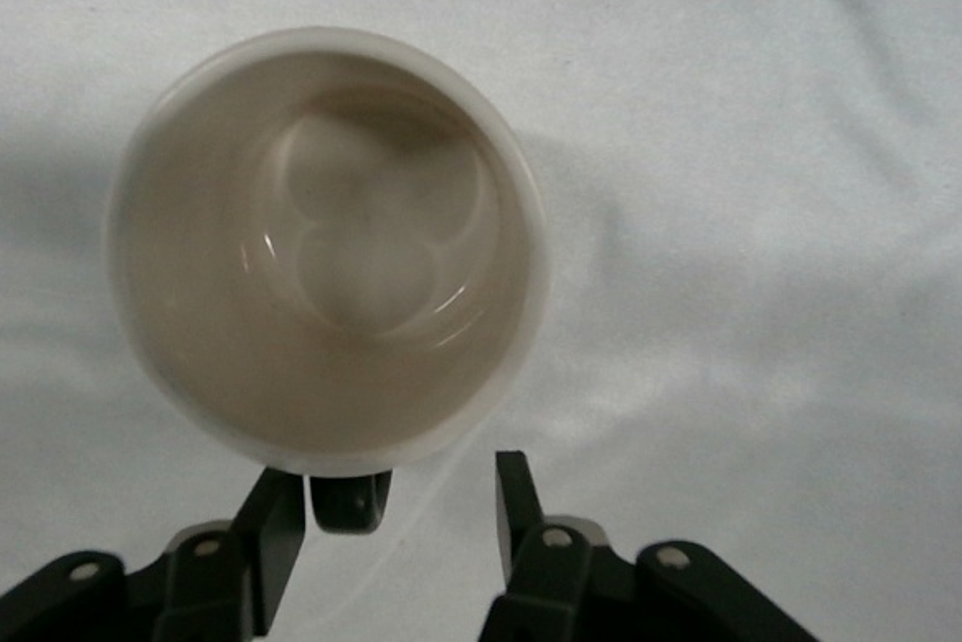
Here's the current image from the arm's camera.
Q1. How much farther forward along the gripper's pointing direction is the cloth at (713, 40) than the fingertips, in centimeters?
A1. 5.6 cm

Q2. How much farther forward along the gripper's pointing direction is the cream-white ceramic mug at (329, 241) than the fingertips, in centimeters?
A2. 6.0 cm

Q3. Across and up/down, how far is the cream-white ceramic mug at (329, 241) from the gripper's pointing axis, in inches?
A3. Left: 1.0 in / up: 2.2 in

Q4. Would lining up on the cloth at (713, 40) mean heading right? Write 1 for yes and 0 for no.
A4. 1

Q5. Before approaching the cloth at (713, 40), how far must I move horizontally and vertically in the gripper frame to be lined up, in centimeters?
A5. Right: 10.0 cm / up: 12.2 cm

